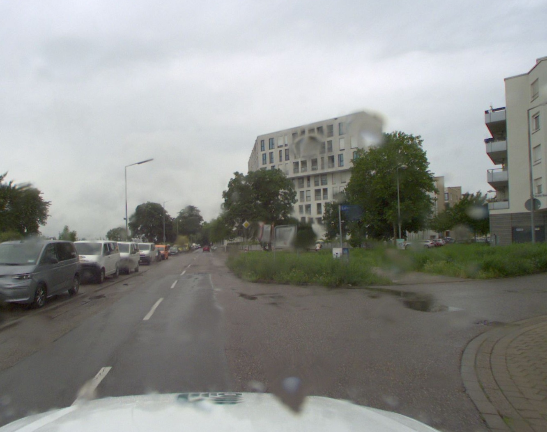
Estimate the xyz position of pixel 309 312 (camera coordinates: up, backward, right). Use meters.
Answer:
(-2.06, -8.80, 0.72)

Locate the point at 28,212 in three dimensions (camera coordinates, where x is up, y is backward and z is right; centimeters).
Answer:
(67, -4925, -3333)

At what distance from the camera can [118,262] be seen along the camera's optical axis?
1969 cm

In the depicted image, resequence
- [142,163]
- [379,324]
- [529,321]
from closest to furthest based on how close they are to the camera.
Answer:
[379,324], [529,321], [142,163]

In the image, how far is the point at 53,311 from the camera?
9488 millimetres

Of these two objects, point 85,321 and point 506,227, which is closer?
point 85,321

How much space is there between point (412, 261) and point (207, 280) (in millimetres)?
10002

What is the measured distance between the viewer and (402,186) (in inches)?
2108

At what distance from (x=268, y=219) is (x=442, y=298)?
145 ft

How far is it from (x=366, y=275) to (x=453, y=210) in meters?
37.0

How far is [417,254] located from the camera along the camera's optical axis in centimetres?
2097

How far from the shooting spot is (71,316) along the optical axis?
8.64 m

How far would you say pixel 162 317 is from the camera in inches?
310

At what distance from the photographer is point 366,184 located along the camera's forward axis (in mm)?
56662

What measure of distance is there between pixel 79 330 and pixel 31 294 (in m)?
3.66

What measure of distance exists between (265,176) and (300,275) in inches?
1624

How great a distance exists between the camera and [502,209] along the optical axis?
40.7m

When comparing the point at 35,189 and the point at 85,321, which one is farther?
the point at 35,189

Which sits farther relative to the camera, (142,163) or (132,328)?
(142,163)

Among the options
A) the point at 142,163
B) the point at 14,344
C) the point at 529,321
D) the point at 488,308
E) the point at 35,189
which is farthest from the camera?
the point at 35,189

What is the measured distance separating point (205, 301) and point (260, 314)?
2235 mm

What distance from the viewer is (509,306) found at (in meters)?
9.72

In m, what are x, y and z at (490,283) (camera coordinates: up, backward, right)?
(-2.18, -14.05, 6.74)
